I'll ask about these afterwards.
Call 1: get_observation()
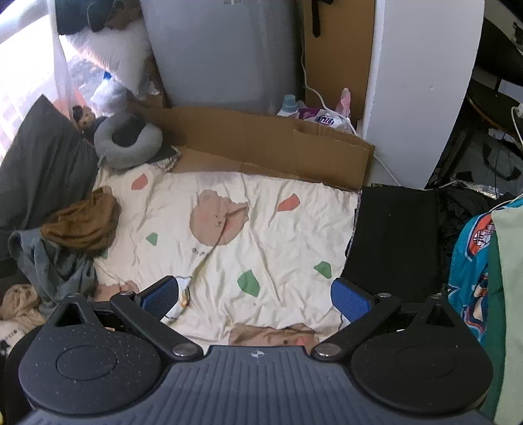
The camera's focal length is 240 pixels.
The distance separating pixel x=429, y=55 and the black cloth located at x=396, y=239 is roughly 0.462 m.
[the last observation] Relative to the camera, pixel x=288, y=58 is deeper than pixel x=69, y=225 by 0.105 m.
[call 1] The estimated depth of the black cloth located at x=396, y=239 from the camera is 0.546 m.
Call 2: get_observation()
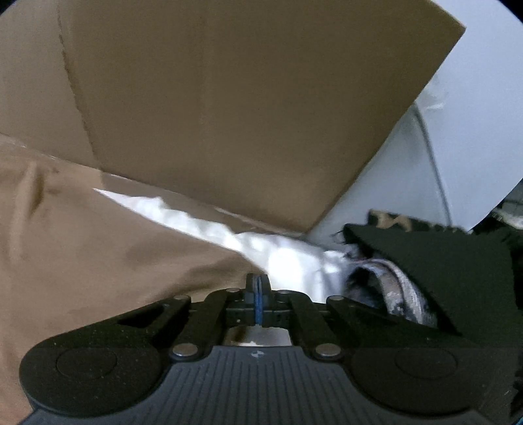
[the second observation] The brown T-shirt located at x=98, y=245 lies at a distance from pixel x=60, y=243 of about 0.033 m.
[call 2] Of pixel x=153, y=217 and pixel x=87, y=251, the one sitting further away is pixel x=153, y=217.
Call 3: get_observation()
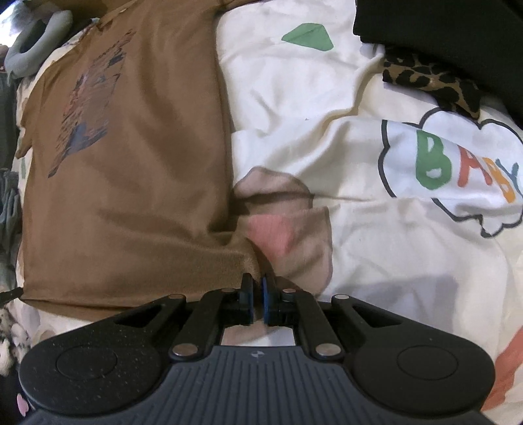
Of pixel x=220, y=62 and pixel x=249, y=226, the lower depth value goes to pixel x=249, y=226.
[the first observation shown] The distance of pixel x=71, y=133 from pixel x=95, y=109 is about 0.166 m.
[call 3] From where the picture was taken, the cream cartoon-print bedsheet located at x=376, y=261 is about 0.166 m away.
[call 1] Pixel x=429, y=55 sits 0.339 m from the camera.
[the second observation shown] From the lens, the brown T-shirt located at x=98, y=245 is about 0.135 m away.
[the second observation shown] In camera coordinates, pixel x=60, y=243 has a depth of 0.126 m.
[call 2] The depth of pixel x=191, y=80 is 0.111 m.
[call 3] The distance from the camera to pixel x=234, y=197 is 0.177 m.
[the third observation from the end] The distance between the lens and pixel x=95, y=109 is 0.801 m.
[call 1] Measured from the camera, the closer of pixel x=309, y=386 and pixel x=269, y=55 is pixel x=309, y=386.
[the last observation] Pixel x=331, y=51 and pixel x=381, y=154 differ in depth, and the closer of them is pixel x=381, y=154.
